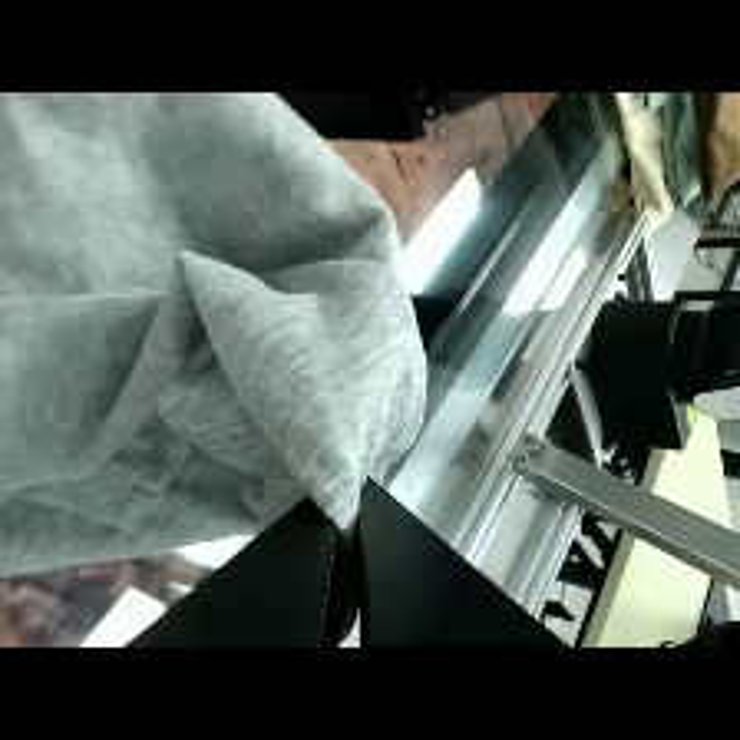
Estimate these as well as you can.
Which of the point at (x=497, y=117) and the point at (x=626, y=424) is at the front, depth-wise?
That's the point at (x=497, y=117).
Tell me the distance from the viewpoint to the point at (x=546, y=143). No need to be exact.
That's 67 cm.
Which lies at the greater depth: the point at (x=573, y=596) or the point at (x=523, y=391)?
That's the point at (x=573, y=596).
Is the point at (x=695, y=401) out past 29 cm from the camera? Yes or no?
Yes
How far apart are the point at (x=626, y=424) and the point at (x=573, y=596) in real space, point to point? No need to be exact.
I'd say 17 cm.
